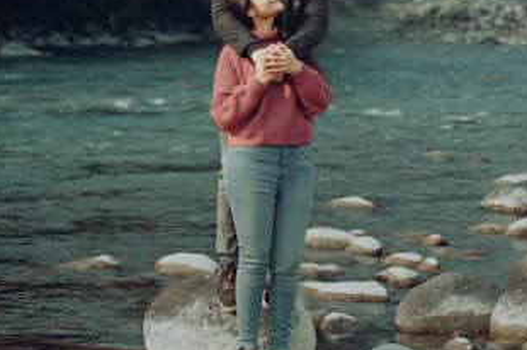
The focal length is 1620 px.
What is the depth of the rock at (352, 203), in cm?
1275.8
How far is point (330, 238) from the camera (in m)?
10.820
